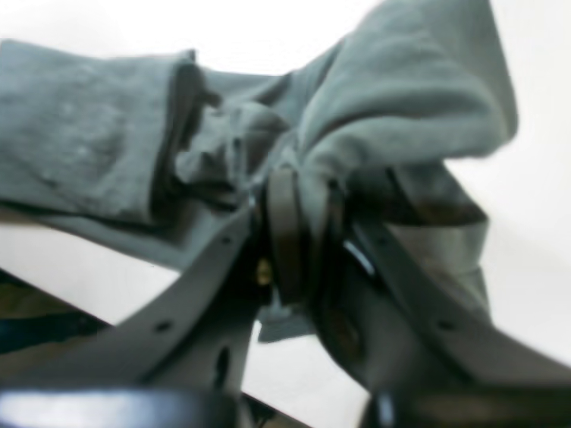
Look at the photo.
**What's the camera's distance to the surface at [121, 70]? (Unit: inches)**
9.7

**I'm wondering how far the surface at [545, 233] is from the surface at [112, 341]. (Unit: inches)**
8.9

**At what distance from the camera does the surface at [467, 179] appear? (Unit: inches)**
7.9

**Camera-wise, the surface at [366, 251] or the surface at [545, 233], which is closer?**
surface at [366, 251]

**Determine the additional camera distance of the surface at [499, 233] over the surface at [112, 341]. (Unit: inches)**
5.4

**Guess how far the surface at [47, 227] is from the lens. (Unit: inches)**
11.5

